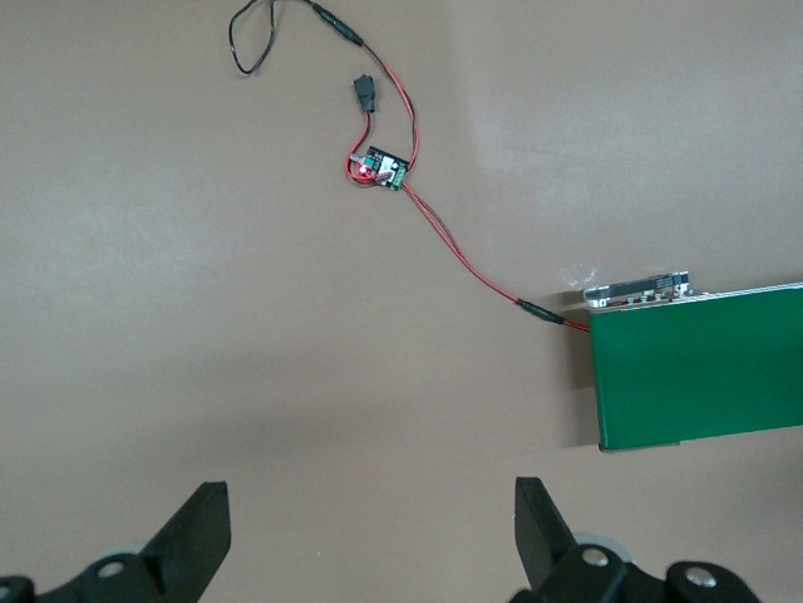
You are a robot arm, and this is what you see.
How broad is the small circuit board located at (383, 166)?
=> 33 millimeters
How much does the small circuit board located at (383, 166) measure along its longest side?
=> 50 millimeters
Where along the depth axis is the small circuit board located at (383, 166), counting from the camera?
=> 544 millimeters
